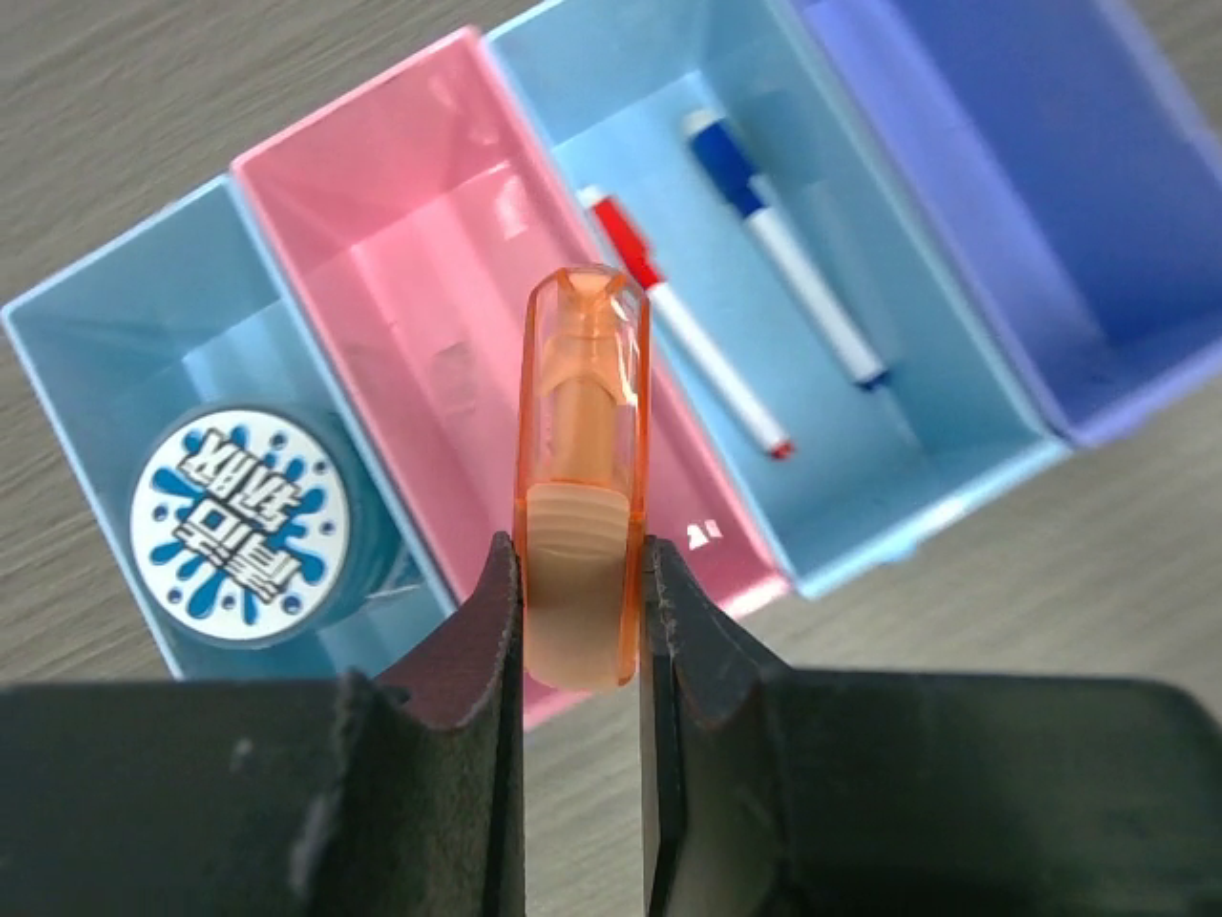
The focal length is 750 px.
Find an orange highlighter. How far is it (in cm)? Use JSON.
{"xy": [583, 415], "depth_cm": 12.4}
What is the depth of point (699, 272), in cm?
25.8
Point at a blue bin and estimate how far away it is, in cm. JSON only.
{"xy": [892, 463], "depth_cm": 25.2}
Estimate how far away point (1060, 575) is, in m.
0.253
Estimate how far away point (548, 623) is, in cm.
13.8
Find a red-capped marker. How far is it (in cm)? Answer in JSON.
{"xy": [707, 354], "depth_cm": 24.9}
